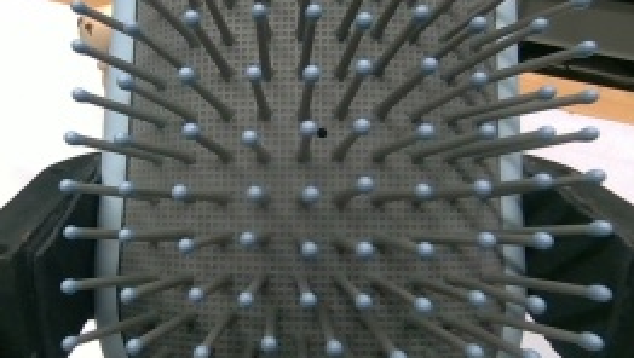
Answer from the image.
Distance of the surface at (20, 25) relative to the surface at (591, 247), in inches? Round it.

Roughly 22 inches.

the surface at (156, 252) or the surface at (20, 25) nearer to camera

The surface at (156, 252) is the nearer one.

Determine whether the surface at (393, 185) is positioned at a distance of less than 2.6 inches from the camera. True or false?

False.

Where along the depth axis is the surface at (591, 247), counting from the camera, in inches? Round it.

3 inches.

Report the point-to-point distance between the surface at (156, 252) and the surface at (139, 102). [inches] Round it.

Somewhere around 1 inch.

